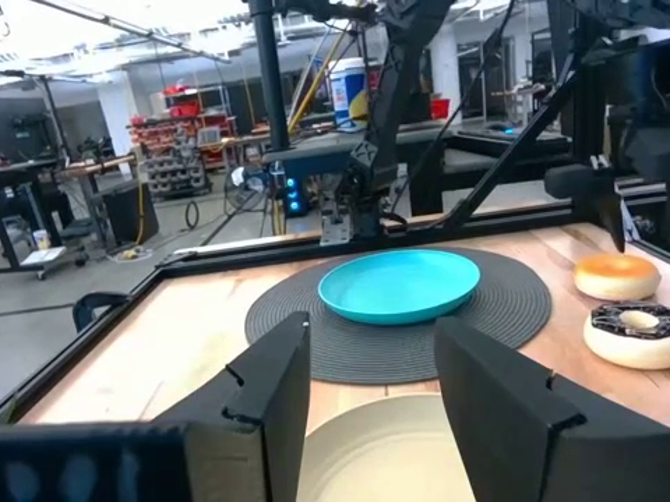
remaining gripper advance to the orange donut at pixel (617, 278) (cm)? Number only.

32.6

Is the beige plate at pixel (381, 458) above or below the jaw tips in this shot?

below

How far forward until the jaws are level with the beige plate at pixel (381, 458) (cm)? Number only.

14.9

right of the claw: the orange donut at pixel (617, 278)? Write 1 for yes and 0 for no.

1

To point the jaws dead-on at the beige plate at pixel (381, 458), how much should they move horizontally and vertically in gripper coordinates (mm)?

20 to the right and 183 down

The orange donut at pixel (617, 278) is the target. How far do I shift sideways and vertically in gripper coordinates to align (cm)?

27.4 to the right and 12.2 down

